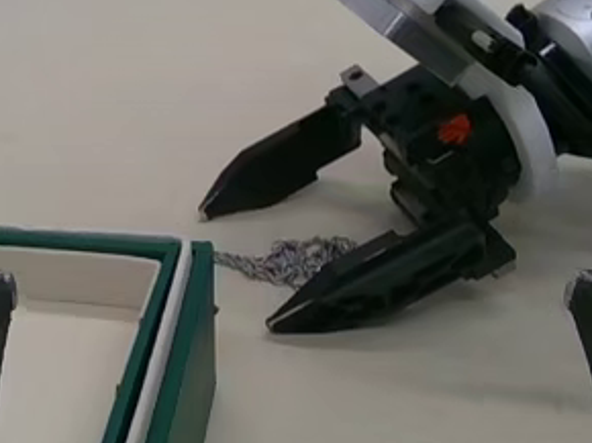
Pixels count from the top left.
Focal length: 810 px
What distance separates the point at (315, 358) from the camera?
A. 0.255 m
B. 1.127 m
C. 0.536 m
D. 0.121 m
A. 0.255 m
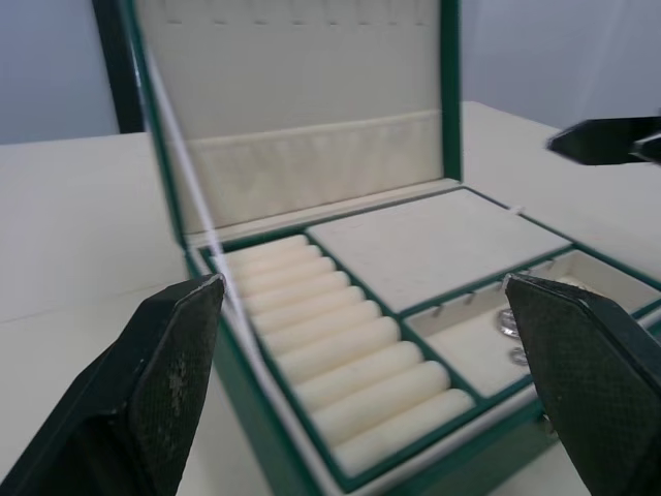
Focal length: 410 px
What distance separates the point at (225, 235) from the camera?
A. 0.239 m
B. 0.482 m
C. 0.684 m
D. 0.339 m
A. 0.239 m
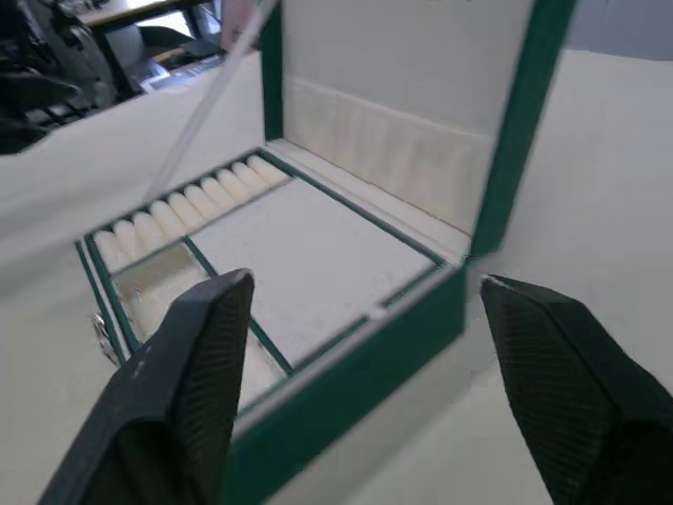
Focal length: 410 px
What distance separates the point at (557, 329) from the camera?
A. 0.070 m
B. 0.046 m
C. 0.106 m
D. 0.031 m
A. 0.070 m
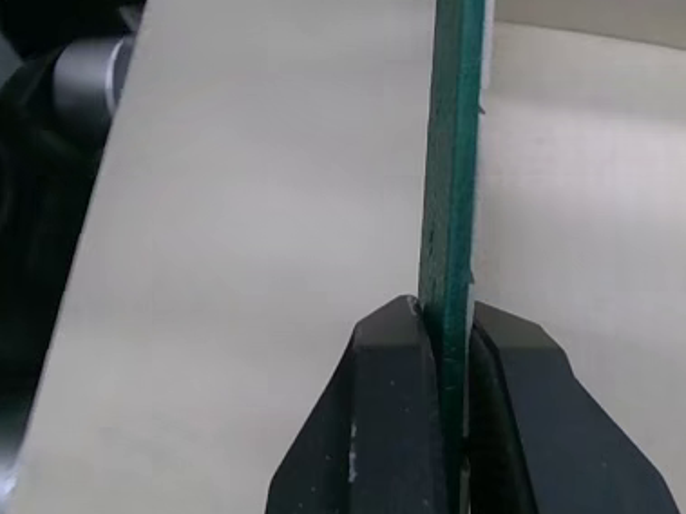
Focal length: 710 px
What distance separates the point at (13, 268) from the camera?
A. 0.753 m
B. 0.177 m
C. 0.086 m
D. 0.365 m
D. 0.365 m
